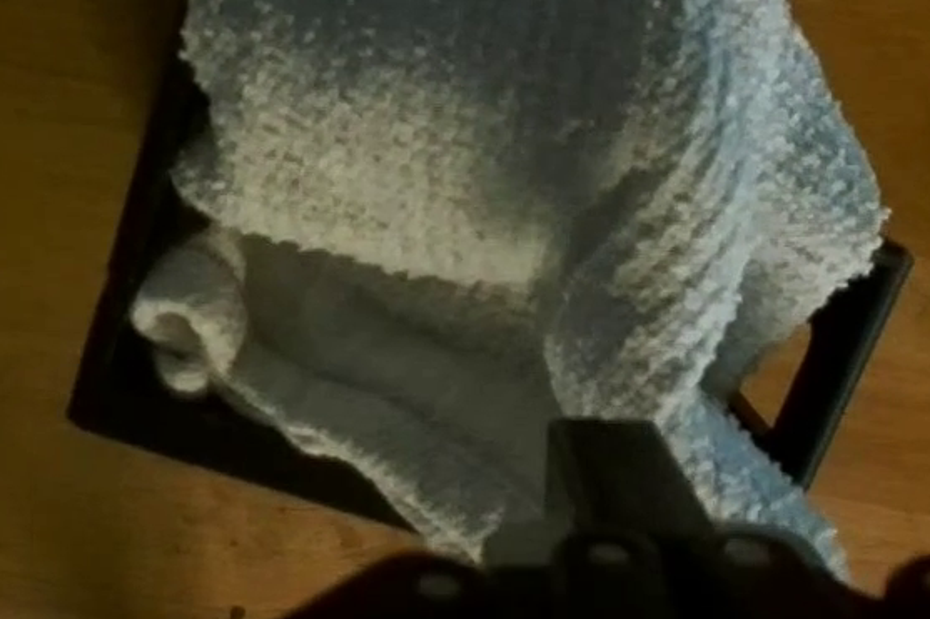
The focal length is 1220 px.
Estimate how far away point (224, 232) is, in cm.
22.0
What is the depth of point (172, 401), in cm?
22.6
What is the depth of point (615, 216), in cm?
18.1
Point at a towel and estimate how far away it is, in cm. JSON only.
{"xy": [463, 62], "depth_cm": 18.2}
